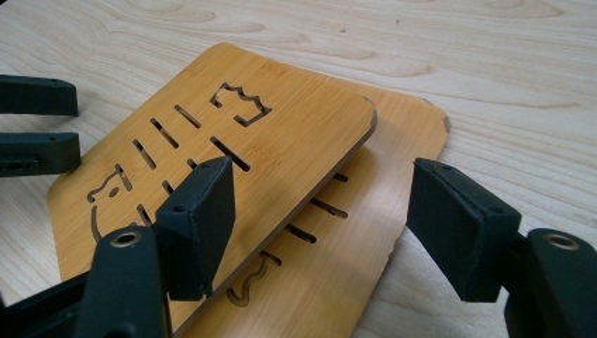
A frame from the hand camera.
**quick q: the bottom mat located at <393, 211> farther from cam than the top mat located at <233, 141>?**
No.

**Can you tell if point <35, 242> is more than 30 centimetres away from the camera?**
No.

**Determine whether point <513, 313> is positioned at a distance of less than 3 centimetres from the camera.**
No.

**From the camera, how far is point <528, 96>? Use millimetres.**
144 millimetres or so.

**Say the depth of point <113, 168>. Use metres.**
0.164 metres.

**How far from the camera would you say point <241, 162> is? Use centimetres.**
That's 14.3 centimetres.

